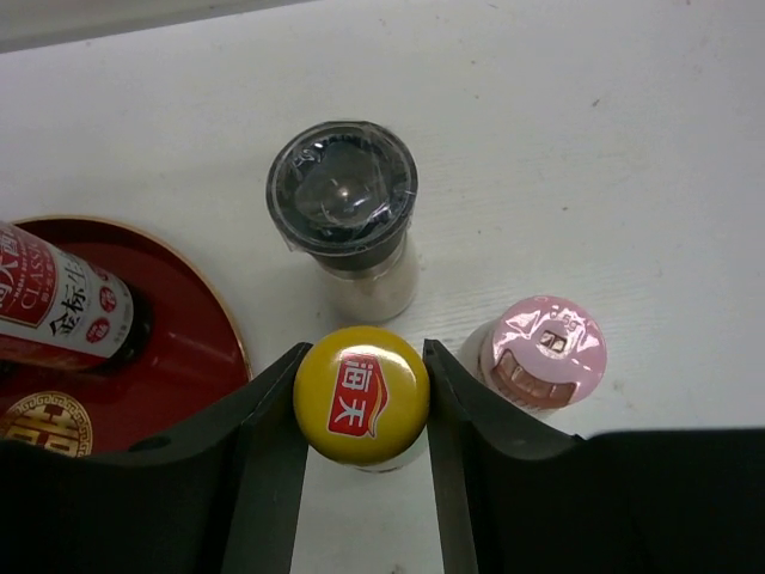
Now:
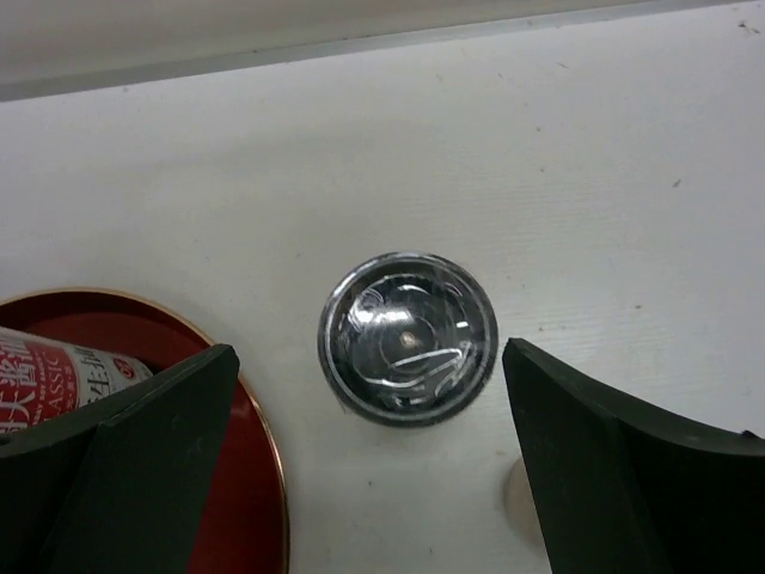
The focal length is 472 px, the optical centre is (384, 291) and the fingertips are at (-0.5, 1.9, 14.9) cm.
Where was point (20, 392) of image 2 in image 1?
[5, 258]
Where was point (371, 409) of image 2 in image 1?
[308, 240]
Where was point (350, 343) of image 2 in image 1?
[293, 190]
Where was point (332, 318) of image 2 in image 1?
[278, 173]
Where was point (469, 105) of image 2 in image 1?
[410, 44]
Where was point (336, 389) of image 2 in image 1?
[283, 229]
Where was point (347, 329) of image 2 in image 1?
[290, 180]
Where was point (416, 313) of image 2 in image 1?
[348, 165]
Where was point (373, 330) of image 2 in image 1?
[312, 179]
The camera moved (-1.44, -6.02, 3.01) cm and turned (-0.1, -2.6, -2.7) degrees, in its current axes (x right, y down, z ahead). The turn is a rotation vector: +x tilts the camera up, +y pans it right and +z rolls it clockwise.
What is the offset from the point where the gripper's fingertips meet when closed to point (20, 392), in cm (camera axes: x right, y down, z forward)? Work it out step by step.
Same point in image 1: (5, 258)
Lens distortion: small
Without the rotation = (5, 258) rotated by (0.1, 2.6, 2.7) degrees = (41, 242)
Shift in y = 242 - 392 = -150 px
Pixels from centre = 242 - 291 = -49 px
Depth = (focal length × move down - pixels from centre × move ahead) / shift = (472 × (-6.02) - (-49) × 3.01) / (-150) = (-2841.44 - (-147.49)) / (-150) = -2693.95 / (-150) = 18.0 cm
Right of the camera ≈ -14.1 cm
Down from the camera ≈ 3.9 cm
From the fingertips = (right, down, depth) - fingertips = (-14.1, 3.9, 18.0) - (-0.5, 1.9, 14.9) = (-13.6, 2.0, 3.1) cm
Between the fingers? no
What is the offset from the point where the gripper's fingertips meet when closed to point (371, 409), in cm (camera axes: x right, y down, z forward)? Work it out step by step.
Same point in image 1: (308, 240)
Lens distortion: small
Without the rotation = (308, 240) rotated by (0.1, 2.6, 2.7) degrees = (332, 236)
Shift in y = 236 - 409 = -173 px
Pixels from centre = 236 - 291 = -55 px
Depth = (focal length × move down - pixels from centre × move ahead) / shift = (472 × (-6.02) - (-55) × 3.01) / (-173) = (-2841.44 - (-165.55)) / (-173) = -2675.89 / (-173) = 15.5 cm
Right of the camera = (x - centre x) × depth / focal length = (371 - 384) × 15.5 / 472 = -0.4 cm
Down from the camera = (y - centre y) × depth / focal length = (409 - 291) × 15.5 / 472 = 3.9 cm
From the fingertips = (right, down, depth) - fingertips = (-0.4, 3.9, 15.5) - (-0.5, 1.9, 14.9) = (0.1, 2.0, 0.6) cm
Between the fingers? maybe
